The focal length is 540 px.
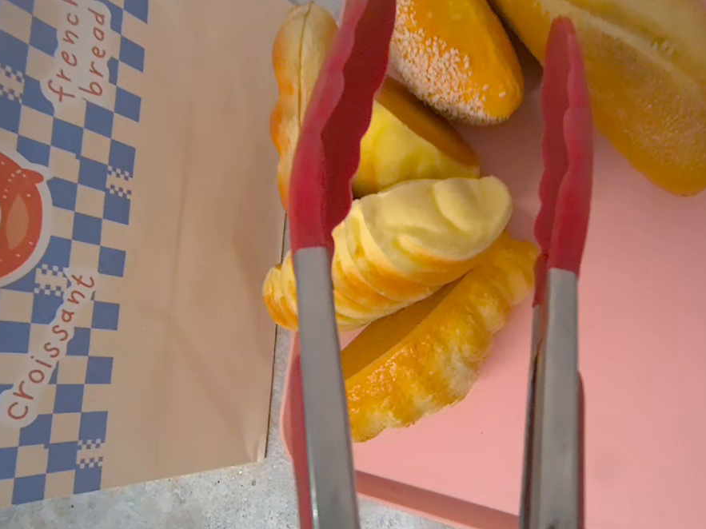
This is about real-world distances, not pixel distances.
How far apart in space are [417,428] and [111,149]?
0.194 m

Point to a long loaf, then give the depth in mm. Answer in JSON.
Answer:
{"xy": [594, 17], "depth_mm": 219}

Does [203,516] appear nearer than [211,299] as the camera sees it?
No

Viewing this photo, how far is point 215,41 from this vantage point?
326 millimetres

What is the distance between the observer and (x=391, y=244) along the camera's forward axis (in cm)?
19.9

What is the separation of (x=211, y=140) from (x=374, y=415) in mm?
172

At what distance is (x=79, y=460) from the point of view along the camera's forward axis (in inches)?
9.97

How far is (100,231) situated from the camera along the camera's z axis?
267 millimetres

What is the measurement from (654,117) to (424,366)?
0.134 metres

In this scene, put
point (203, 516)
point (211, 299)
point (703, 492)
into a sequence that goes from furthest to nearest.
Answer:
point (203, 516) → point (211, 299) → point (703, 492)

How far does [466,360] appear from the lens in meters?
0.227

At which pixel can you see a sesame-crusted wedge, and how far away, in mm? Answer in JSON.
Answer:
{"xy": [446, 41], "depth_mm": 251}

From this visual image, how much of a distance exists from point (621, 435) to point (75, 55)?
28.9 cm

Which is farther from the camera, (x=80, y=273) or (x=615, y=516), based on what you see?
(x=80, y=273)

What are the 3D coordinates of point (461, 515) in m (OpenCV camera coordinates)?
(0.056, 0.120, 0.259)

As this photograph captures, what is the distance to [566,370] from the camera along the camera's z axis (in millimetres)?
90

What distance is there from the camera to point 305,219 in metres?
0.116

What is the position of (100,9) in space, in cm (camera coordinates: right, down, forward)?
(-10.8, -10.5, 27.7)

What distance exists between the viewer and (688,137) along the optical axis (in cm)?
20.4
